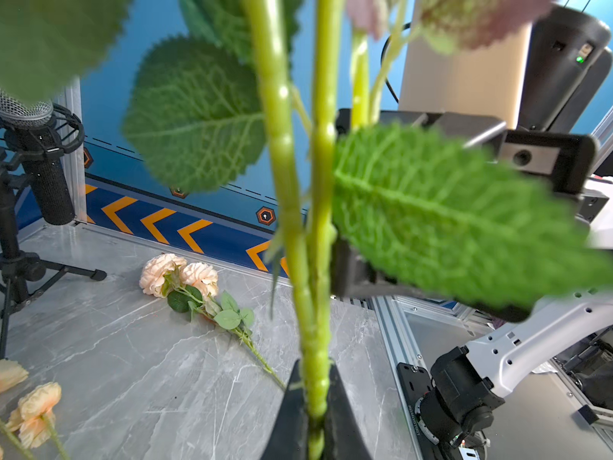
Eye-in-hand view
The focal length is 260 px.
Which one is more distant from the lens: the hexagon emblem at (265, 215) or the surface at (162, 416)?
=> the hexagon emblem at (265, 215)
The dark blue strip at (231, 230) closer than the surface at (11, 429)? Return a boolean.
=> false
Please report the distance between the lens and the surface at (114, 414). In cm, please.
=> 32.0 cm
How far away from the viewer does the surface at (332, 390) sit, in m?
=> 0.075 m
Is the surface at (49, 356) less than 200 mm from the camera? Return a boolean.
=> false
